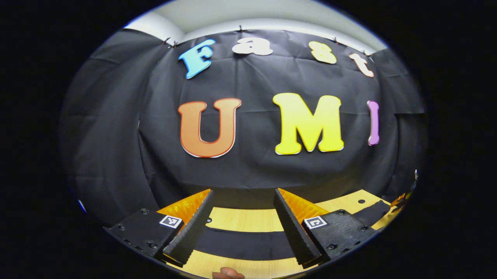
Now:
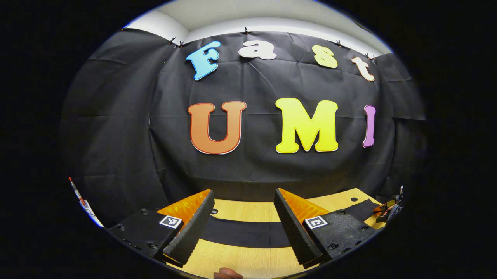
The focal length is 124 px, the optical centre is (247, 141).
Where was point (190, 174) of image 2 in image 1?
[181, 180]
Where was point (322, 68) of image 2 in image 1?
[321, 63]
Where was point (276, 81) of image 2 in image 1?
[273, 77]
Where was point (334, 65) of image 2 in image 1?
[333, 60]
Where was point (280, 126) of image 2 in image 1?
[279, 125]
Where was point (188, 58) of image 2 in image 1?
[181, 57]
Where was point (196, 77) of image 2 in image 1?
[188, 75]
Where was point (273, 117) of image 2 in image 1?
[271, 115]
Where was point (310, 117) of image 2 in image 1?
[312, 113]
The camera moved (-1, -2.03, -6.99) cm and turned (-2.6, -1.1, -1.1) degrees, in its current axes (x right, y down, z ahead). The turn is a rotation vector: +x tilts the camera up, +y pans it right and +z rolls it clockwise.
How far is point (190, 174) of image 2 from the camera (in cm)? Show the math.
Match in image 1: (181, 180)
Lens distortion: too large to triangulate
Depth ≈ 63.0 cm
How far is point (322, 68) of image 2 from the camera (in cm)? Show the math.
Match in image 1: (321, 63)
Lens distortion: too large to triangulate
Depth ≈ 52.2 cm
